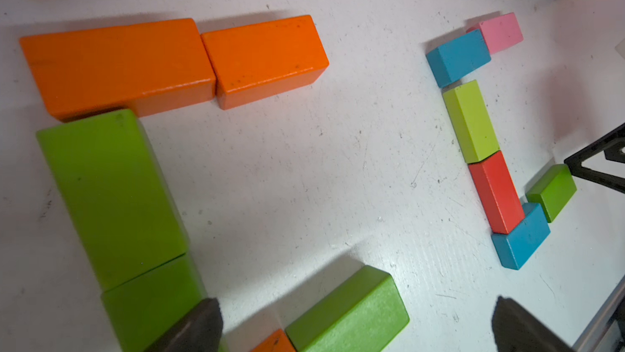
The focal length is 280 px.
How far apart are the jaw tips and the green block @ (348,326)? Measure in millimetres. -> Distance is 57 mm.
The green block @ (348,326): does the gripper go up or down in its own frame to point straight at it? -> For pointing at the green block @ (348,326), the required vertical shift in the gripper frame is down.
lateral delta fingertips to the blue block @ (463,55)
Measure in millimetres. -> Estimate: 90 mm to the right.
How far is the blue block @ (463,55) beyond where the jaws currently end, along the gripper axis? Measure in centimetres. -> 17.9 cm along the approach axis.
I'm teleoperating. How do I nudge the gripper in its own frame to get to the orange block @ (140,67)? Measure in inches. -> In the end effector's own frame, reaching the orange block @ (140,67) takes a move of 3.4 in to the left, 2.6 in up and 2.2 in forward.
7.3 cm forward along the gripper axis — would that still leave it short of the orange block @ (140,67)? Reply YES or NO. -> NO
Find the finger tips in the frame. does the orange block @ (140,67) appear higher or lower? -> The orange block @ (140,67) is higher in the frame.
